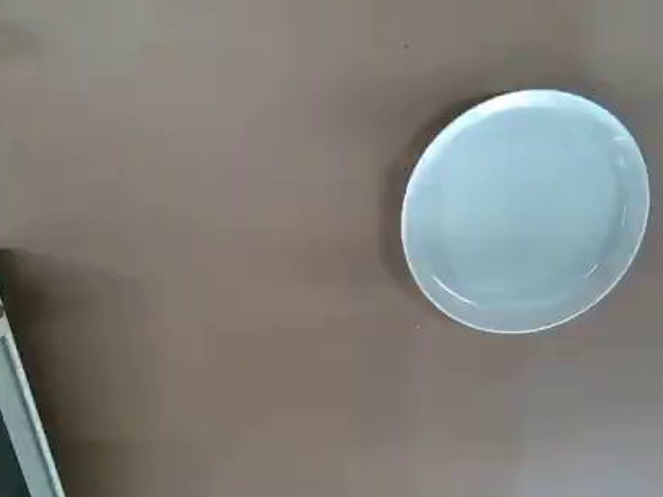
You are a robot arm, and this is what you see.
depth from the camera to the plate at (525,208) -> 0.482 m
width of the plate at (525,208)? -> 0.184 m
